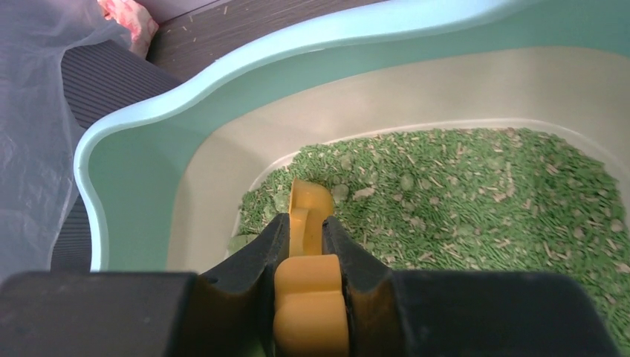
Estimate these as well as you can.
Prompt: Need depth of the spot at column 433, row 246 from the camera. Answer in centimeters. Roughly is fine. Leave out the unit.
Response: 22

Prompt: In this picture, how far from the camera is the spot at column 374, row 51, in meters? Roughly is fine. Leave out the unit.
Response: 0.16

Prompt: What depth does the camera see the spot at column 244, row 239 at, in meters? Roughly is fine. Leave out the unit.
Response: 0.31

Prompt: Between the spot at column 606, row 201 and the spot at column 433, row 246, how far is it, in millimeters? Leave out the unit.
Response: 98

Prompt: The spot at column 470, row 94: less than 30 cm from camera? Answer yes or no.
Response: Yes.

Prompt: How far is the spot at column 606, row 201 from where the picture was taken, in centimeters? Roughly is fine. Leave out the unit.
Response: 18

